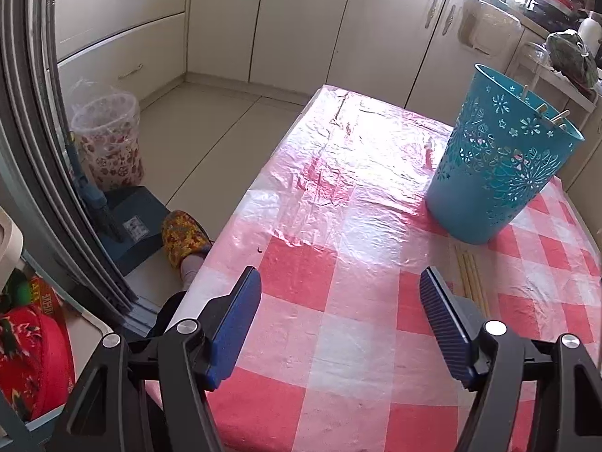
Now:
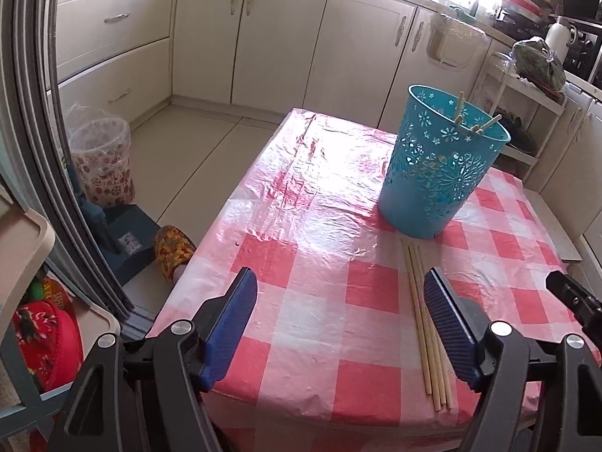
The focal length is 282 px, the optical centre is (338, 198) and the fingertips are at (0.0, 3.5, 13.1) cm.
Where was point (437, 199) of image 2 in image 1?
[502, 202]
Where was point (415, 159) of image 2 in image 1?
[484, 152]
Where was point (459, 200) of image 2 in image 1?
[524, 204]
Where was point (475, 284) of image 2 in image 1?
[529, 300]
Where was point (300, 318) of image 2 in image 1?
[342, 351]
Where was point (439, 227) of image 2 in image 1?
[495, 232]
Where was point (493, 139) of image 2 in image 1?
[572, 137]
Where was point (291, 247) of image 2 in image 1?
[329, 255]
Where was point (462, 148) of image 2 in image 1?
[542, 144]
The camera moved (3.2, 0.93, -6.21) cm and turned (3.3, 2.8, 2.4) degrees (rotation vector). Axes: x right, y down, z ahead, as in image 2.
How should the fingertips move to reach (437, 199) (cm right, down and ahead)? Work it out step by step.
In image 1: (502, 202)
Lens distortion: too large to triangulate
Depth ≈ 30.0 cm
Right of the camera ≈ 11.0 cm
Down from the camera ≈ 0.2 cm
Offset = (right, down, depth) - fingertips = (11.0, 0.2, 30.0) - (0.0, 3.5, 13.1) = (11.0, -3.3, 16.9) cm
Between the fingers? no
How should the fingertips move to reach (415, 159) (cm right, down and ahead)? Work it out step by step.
In image 1: (484, 152)
Lens distortion: too large to triangulate
Depth ≈ 28.8 cm
Right of the camera ≈ 8.2 cm
Down from the camera ≈ -4.1 cm
Offset = (right, down, depth) - fingertips = (8.2, -4.1, 28.8) - (0.0, 3.5, 13.1) = (8.2, -7.6, 15.7) cm
Between the fingers? no
